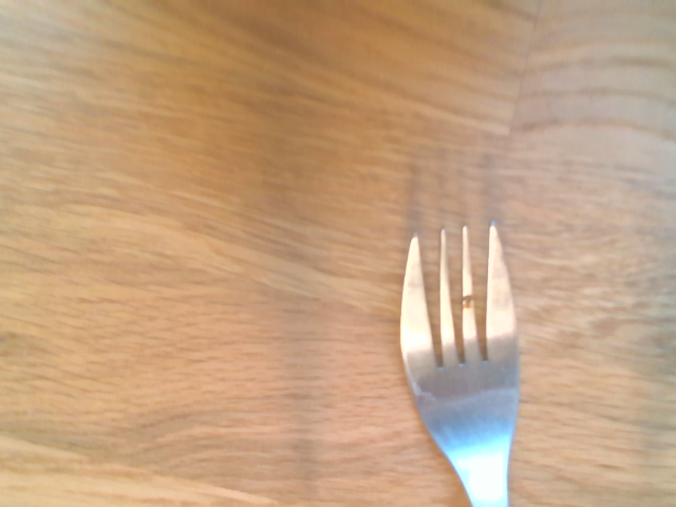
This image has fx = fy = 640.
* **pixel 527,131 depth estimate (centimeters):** 16
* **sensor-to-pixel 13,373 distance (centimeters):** 16
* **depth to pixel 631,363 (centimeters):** 17
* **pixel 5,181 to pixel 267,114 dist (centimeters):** 7
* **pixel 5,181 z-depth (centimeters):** 16
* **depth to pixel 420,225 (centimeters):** 16
